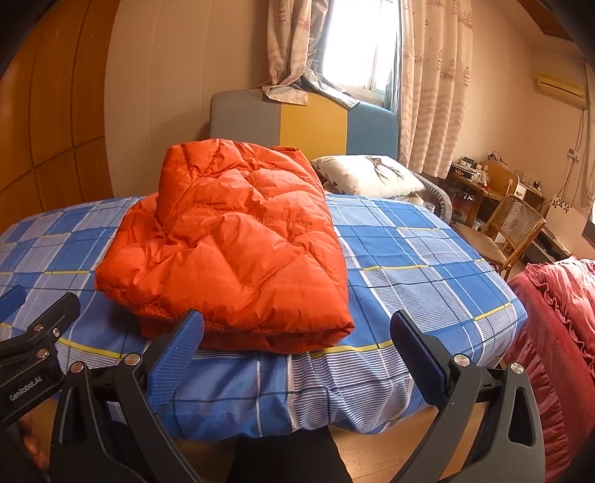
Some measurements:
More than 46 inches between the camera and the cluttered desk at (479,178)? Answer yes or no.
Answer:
yes
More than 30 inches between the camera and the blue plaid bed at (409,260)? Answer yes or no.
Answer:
no
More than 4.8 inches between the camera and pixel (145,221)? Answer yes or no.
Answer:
yes
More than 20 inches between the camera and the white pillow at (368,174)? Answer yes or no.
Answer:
yes
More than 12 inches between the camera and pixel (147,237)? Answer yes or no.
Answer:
no
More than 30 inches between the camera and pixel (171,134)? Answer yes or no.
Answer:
yes
